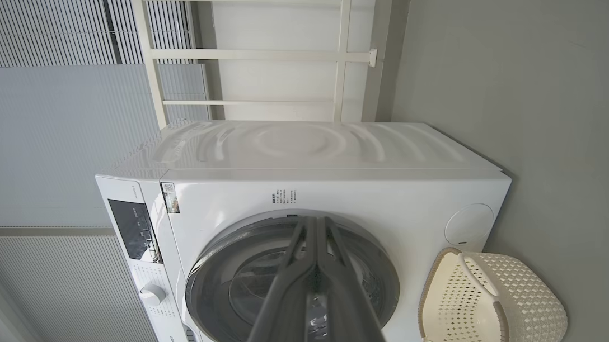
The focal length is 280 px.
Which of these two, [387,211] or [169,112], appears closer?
[387,211]

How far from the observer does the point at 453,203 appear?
52.0 centimetres

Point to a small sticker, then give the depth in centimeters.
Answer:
(170, 198), 49.2 centimeters

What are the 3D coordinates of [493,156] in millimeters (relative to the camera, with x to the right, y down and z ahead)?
(413, -31, 587)

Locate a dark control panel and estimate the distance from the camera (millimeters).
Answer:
[135, 229], 533 millimeters

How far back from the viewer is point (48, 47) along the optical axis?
3.948ft

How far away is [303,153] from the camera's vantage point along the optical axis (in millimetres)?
584

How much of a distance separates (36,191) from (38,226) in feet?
0.837

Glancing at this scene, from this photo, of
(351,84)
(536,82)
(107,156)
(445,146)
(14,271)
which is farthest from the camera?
(14,271)

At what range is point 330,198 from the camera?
0.501 m

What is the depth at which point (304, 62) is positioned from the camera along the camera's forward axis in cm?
114.5

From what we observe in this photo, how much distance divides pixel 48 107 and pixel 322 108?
1.325 meters

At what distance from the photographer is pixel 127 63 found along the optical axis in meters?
1.243

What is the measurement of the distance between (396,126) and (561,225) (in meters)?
0.418

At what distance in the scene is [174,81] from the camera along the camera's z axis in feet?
3.955

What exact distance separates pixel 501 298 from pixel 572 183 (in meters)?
0.214

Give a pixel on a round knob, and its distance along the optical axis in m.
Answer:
(152, 294), 0.589 m

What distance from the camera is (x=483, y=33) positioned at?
62.2 cm

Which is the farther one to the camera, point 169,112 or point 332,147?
point 169,112

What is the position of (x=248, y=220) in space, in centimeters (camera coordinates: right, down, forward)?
(-10.5, 9.2, 50.8)
